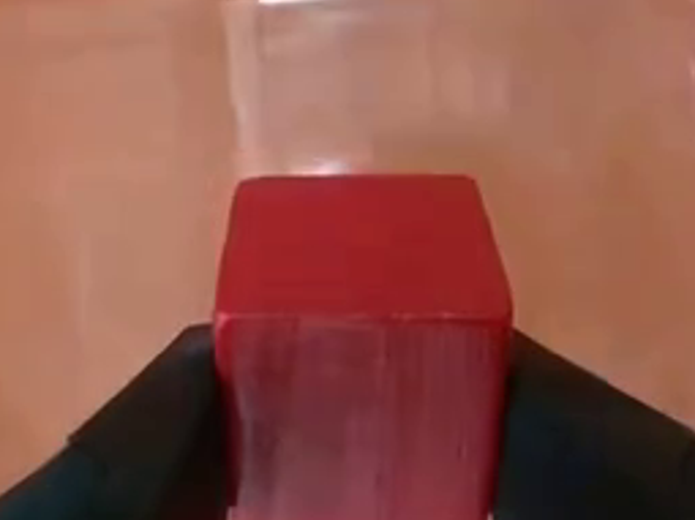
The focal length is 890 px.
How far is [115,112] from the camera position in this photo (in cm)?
22.0

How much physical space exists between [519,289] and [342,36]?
0.074 m

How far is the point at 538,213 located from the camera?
21.4 cm

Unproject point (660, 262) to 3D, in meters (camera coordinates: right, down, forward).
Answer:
(0.072, 0.000, 0.211)

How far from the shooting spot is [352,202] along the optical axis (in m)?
0.108

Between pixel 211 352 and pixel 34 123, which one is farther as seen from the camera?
pixel 34 123

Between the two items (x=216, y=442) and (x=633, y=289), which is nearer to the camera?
(x=216, y=442)

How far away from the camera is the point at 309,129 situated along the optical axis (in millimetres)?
217

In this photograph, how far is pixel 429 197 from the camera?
11.0 cm

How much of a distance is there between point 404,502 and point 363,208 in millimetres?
34

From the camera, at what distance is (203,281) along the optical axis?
22.3 cm

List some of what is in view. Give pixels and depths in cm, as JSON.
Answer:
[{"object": "red block", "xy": [363, 423], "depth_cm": 9.3}]

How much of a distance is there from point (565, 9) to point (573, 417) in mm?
148

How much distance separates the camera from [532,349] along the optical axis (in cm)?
10.0

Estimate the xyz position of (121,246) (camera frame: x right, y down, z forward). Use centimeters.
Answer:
(-5.9, -0.4, 22.4)

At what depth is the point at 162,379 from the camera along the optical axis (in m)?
0.088

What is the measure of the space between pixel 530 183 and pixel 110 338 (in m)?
0.112
